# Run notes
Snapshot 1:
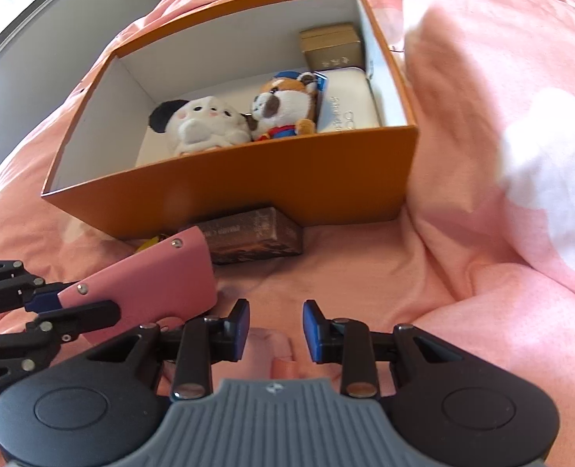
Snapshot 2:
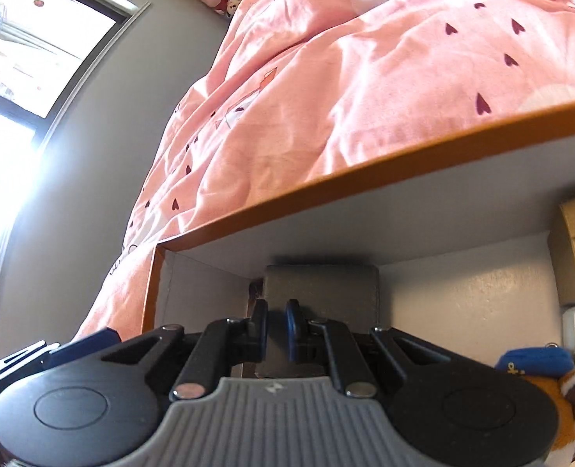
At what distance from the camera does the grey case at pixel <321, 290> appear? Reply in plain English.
15.0 cm.
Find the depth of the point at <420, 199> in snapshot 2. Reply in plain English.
Approximately 10.9 cm.
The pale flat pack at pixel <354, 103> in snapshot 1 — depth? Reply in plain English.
It's roughly 24.9 cm from the lens.
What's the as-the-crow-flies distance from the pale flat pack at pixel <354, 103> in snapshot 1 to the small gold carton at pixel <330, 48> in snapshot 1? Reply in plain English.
6.5 cm
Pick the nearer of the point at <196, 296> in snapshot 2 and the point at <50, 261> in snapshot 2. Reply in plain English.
I'd say the point at <196, 296> in snapshot 2.
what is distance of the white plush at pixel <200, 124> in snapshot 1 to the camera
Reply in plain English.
Its depth is about 22.2 cm.
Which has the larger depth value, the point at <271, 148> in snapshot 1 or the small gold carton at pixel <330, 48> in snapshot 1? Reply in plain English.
The small gold carton at pixel <330, 48> in snapshot 1 is farther.
